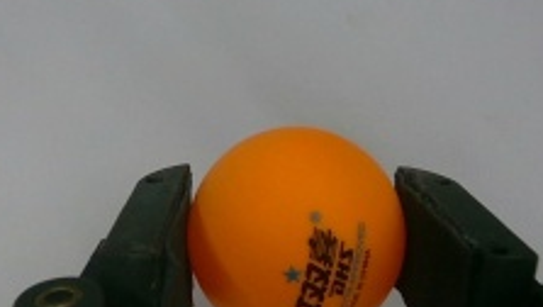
In this picture, how far from the camera is the point at 35,37, in cm? Return JSON.
Answer: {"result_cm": 16.7}
How far does the orange ping-pong ball at 295,235 lie from the point of view of this shot, in cm? Return JSON.
Answer: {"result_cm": 6.8}
In terms of depth, which comes first from the camera: the point at 3,64 or the point at 346,269? Return JSON.
Answer: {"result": "point at 346,269"}
i need the depth for the point at 252,186
Measure in cm. Return JSON.
Answer: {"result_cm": 7.3}
What's the distance from my viewpoint to the point at 208,252, in cm? Return JSON.
Answer: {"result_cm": 7.6}
What is the distance between the camera and the point at 286,203, in cm? Return JSON.
Answer: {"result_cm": 7.0}
Tell me the distance between the camera and the point at 444,237. Measure in cm. Return JSON.
Answer: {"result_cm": 7.6}
